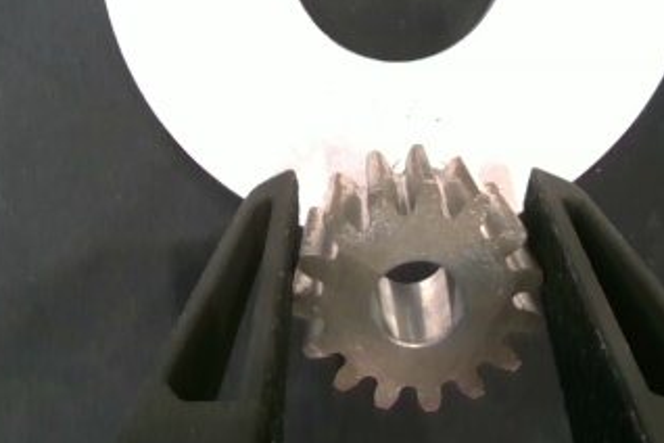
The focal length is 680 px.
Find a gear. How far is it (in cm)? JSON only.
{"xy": [443, 327], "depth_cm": 11.1}
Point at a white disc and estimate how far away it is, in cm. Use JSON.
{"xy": [270, 101], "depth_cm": 16.1}
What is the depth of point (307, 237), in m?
0.109
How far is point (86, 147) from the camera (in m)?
0.174
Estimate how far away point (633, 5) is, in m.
0.155
